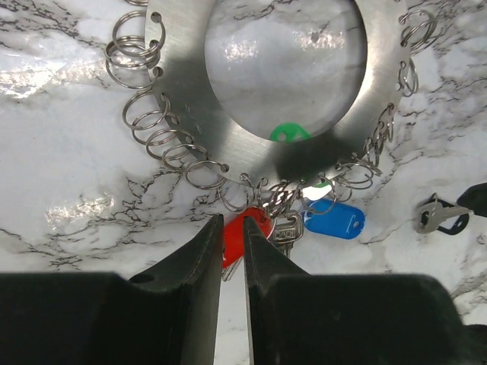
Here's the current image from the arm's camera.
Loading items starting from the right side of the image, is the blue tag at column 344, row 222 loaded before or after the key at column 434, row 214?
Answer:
After.
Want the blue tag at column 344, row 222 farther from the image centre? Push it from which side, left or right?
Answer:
Left.
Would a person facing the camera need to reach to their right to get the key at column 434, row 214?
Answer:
No.
